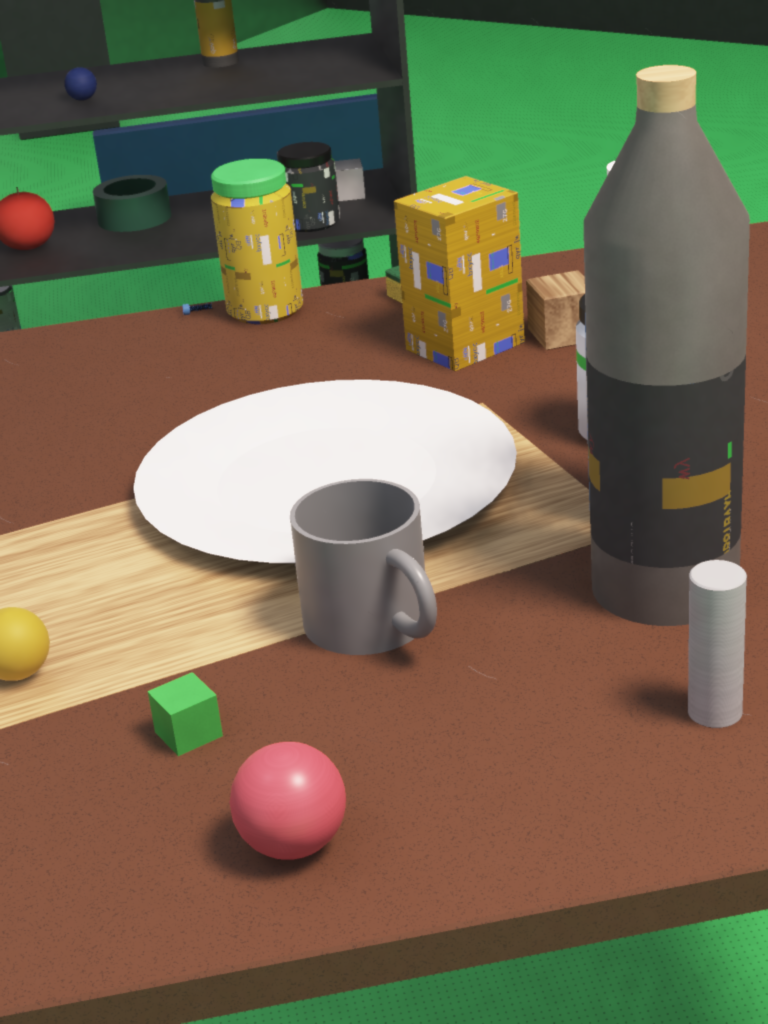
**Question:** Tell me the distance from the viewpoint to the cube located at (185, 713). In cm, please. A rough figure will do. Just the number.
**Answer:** 89

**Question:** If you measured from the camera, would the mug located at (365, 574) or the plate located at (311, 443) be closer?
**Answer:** mug

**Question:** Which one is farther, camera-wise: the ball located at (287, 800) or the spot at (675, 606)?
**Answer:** spot at (675, 606)

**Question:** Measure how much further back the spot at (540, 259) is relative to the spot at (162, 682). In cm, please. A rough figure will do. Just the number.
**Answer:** 53

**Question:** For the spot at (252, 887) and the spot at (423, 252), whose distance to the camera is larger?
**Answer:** spot at (423, 252)

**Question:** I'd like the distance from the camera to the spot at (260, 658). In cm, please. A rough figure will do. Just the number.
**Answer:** 97

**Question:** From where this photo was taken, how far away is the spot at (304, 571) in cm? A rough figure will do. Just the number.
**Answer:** 96

